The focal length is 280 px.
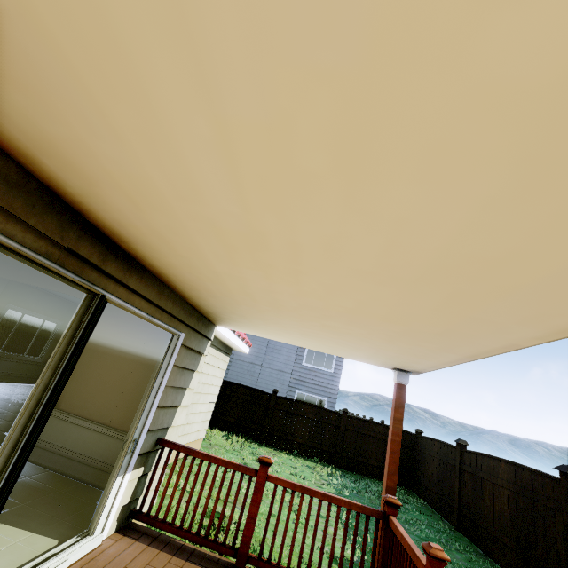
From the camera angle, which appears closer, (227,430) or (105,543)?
(105,543)

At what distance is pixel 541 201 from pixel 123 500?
4.19m

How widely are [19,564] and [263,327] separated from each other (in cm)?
290

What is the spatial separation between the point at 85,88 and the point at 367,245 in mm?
1204

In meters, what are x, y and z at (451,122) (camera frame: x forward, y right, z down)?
(0.72, 0.43, -0.41)

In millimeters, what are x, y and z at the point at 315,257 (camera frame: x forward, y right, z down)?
(1581, 175, -146)

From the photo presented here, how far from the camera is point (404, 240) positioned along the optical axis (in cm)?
123

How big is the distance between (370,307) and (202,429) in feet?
26.5

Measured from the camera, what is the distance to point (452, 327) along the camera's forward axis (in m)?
2.00

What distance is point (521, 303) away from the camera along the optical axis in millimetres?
1455

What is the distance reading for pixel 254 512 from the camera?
312 cm

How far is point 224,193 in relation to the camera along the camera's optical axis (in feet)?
4.08

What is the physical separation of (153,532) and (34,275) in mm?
4713

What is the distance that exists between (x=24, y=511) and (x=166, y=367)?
1911 mm

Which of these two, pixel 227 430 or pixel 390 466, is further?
pixel 227 430

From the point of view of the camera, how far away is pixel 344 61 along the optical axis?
658 millimetres

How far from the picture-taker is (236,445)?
990 centimetres

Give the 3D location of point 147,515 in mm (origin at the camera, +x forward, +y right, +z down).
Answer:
(3217, -1543, 2619)

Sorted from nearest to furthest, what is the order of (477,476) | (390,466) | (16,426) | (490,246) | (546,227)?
(546,227), (490,246), (16,426), (390,466), (477,476)

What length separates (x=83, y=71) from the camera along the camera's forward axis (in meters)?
0.86

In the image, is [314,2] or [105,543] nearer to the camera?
[314,2]

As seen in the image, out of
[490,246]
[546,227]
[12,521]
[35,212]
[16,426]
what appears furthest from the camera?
[12,521]

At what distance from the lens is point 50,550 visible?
98.3 inches
